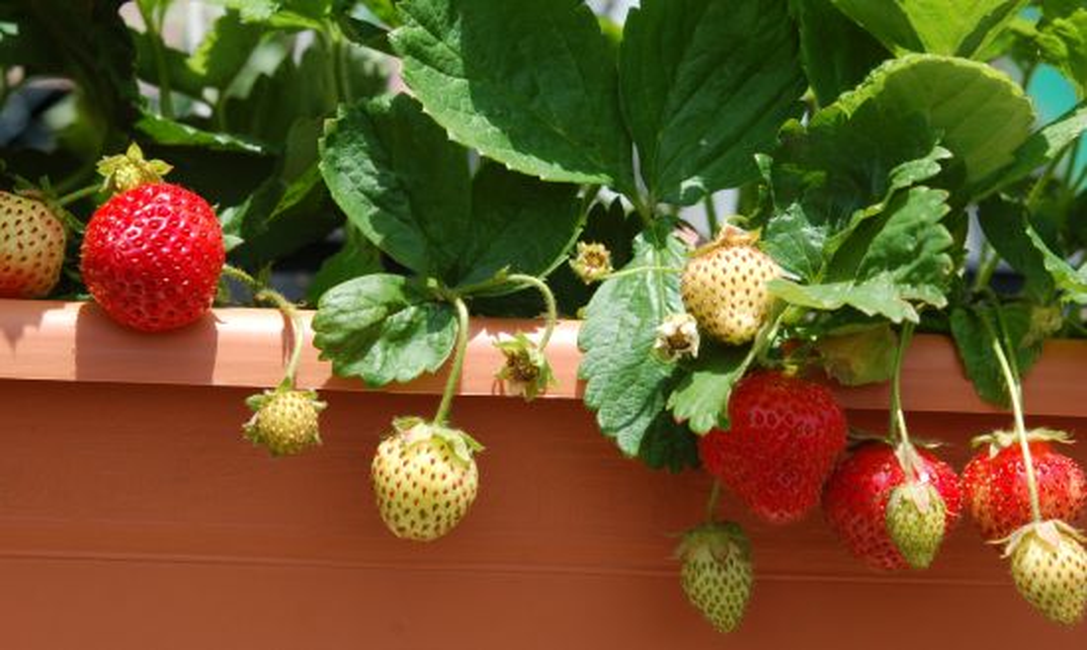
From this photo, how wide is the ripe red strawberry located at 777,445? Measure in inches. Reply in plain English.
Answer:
To grasp the ripe red strawberry located at 777,445, the gripper must open about 1.3 inches.
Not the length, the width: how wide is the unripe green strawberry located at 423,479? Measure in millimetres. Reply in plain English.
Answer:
In reality, the unripe green strawberry located at 423,479 is 25 millimetres wide.
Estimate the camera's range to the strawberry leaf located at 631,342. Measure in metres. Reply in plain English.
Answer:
Seen from the camera, the strawberry leaf located at 631,342 lies at a depth of 0.485 metres.
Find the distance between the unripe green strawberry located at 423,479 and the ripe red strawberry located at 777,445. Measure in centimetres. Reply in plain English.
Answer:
The Euclidean distance from the unripe green strawberry located at 423,479 to the ripe red strawberry located at 777,445 measures 8.3 centimetres.
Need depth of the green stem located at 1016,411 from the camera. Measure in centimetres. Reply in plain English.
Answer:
Along the camera's viewing axis, the green stem located at 1016,411 is 48.1 centimetres out.
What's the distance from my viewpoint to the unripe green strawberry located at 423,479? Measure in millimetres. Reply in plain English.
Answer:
The depth of the unripe green strawberry located at 423,479 is 460 millimetres.
